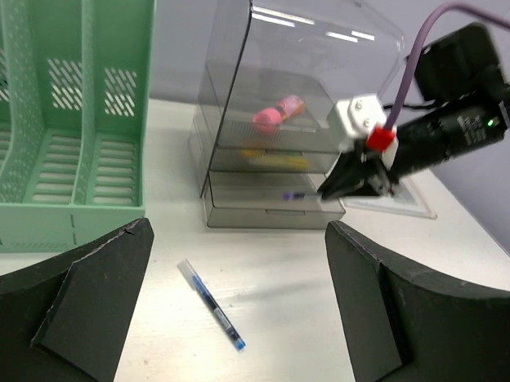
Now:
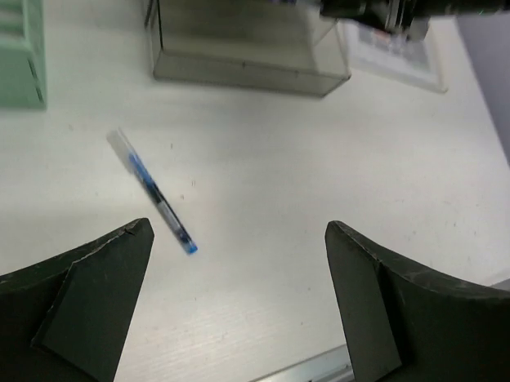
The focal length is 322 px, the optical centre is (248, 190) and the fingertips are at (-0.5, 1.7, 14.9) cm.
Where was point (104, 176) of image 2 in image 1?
[175, 292]
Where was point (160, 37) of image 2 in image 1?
[212, 199]
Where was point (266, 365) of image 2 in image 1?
out of view
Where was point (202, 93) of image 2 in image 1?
[241, 233]
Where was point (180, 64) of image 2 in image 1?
[225, 215]
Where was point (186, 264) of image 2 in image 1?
[237, 358]
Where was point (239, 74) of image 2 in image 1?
[265, 218]
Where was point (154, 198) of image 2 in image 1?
[211, 306]
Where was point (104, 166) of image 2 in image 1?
[175, 285]
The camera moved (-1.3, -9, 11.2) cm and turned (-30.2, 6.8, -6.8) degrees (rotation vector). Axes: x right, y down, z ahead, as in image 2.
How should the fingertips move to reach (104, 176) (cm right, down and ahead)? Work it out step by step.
Match in image 1: (175, 292)
Lens distortion: small
Without the rotation = (175, 292) rotated by (30.2, -6.8, 6.8) degrees = (133, 107)
Parallax in y = 107 − 176 = -69 px
Pixels from centre = 107 − 190 = -83 px
Depth = (focal length × move down − pixels from centre × move ahead) ÷ parallax = (322 × (-9) − (-83) × 11.2) ÷ (-69) = (-2898 − (-929.6)) ÷ (-69) = -1968.4 ÷ (-69) = 28.5 cm
Right of the camera ≈ -13.0 cm
Down from the camera ≈ -1.3 cm
From the fingertips = (right, down, depth) − fingertips = (-13.0, -1.3, 28.5) − (-0.5, 1.7, 14.9) = (-12.5, -3.0, 13.6) cm
Is that point where the fingertips would close? no
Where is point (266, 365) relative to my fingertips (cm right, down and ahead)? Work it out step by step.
Match in image 1: out of view, so can't triangulate
Depth ≈ 31.3 cm
Right of the camera ≈ 1.7 cm
Down from the camera ≈ 17.2 cm
From the fingertips = (right, down, depth) − fingertips = (1.7, 17.2, 31.3) − (-0.5, 1.7, 14.9) = (2.2, 15.5, 16.4) cm
Is that point where the fingertips would close? no
